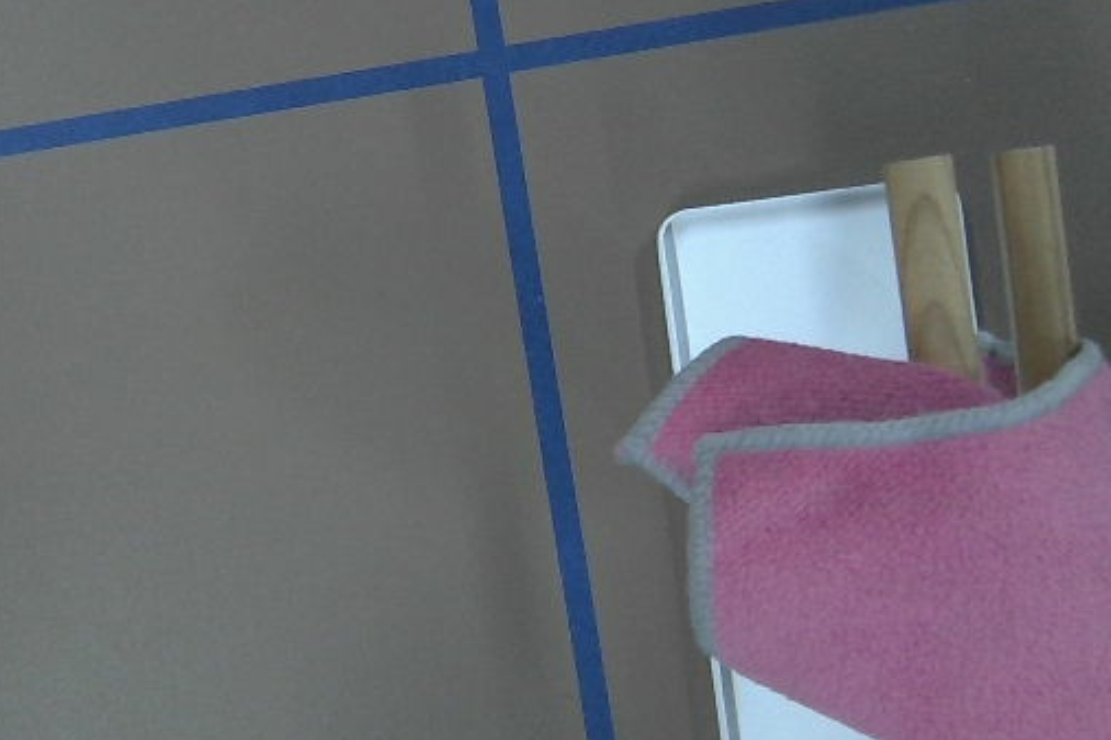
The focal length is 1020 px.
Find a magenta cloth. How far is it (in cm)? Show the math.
Location: (903, 521)
Edge pixels: (865, 359), (865, 732)
Apparent span = 732 − 359 = 373 px
Real span ≈ 8.4 cm
Depth = focal length × real span / apparent span = 1020 × 8.4 / 373 = 23.0 cm
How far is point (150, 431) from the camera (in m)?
0.379
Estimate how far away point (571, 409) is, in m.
0.372
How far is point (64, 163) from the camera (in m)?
0.381
